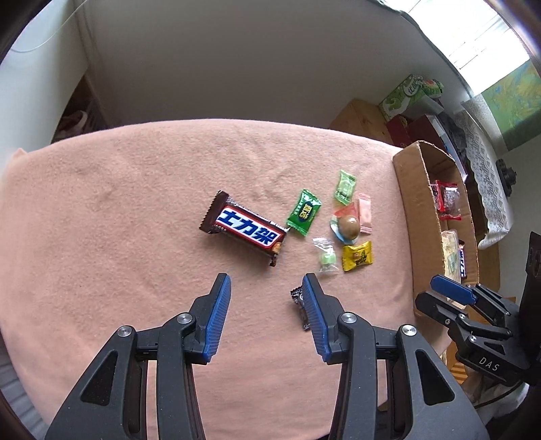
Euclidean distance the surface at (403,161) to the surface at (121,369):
36.4 cm
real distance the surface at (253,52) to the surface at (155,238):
59.8 cm
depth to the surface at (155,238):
17.0 cm
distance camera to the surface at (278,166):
21.8 cm
